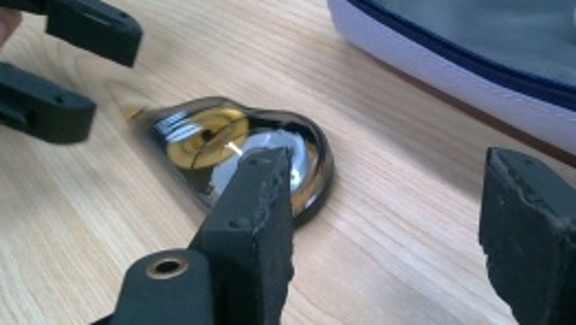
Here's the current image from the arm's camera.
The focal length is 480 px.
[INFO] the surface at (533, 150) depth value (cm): 15
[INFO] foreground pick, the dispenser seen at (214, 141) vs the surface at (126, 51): dispenser seen at (214, 141)
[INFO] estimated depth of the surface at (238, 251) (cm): 7
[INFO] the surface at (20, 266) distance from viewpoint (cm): 18
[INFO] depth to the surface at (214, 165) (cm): 17
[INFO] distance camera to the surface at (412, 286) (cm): 13
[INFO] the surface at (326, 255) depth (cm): 15
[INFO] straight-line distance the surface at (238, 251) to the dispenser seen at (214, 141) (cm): 10
